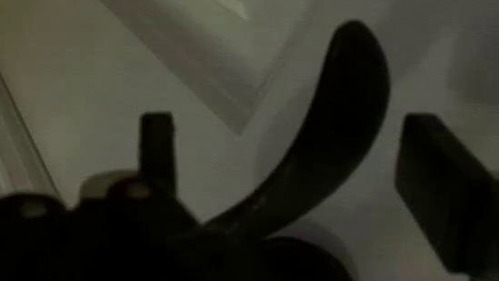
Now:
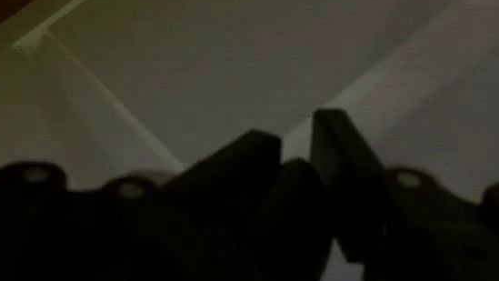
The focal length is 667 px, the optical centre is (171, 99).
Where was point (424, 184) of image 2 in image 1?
on the gripper
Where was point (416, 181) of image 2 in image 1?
on the gripper
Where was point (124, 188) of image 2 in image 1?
on the gripper
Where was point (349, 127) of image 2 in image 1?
on the gripper
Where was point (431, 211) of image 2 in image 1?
on the gripper
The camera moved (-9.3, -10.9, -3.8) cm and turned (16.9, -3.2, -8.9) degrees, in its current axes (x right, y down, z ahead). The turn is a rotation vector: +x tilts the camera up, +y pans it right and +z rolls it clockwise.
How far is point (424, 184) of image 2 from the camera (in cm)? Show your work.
In image 1: it moves with the camera, so can't triangulate
Depth ≈ 12.7 cm
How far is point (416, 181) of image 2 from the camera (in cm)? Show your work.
In image 1: it moves with the camera, so can't triangulate
Depth ≈ 12.8 cm
